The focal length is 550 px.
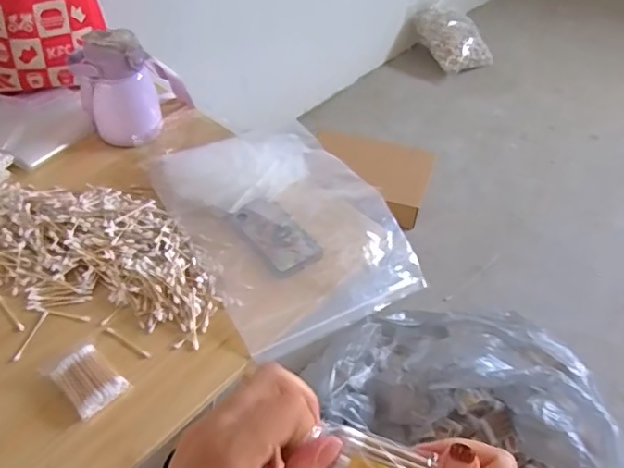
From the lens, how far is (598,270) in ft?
4.929

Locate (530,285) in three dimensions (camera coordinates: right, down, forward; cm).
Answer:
(57.2, 13.4, 144.8)

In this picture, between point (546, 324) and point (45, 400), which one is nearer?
point (45, 400)

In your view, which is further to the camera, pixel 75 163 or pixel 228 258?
pixel 75 163

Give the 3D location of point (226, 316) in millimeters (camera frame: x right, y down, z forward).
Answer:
(-105, 102, 682)

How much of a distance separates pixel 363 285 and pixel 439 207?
887mm

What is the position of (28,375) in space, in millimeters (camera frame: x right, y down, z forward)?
(-321, 160, 628)

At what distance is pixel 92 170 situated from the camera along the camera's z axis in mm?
868

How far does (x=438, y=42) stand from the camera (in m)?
1.957

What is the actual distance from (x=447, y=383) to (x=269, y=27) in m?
1.071

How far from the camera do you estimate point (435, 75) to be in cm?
195.8

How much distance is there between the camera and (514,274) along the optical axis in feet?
4.765

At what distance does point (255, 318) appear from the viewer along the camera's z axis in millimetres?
682

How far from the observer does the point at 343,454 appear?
0.286 m

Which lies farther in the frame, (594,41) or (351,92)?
(594,41)

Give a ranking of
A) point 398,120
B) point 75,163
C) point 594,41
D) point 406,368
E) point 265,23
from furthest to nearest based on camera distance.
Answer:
point 594,41 → point 398,120 → point 265,23 → point 406,368 → point 75,163

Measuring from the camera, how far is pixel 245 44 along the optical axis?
1536 millimetres

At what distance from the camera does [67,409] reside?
601mm

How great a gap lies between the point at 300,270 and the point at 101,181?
367 mm

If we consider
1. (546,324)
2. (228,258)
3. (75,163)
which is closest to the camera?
(228,258)

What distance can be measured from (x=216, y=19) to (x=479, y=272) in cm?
95.9

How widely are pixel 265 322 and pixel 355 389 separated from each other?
19.49 inches

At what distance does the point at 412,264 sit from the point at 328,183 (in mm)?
175
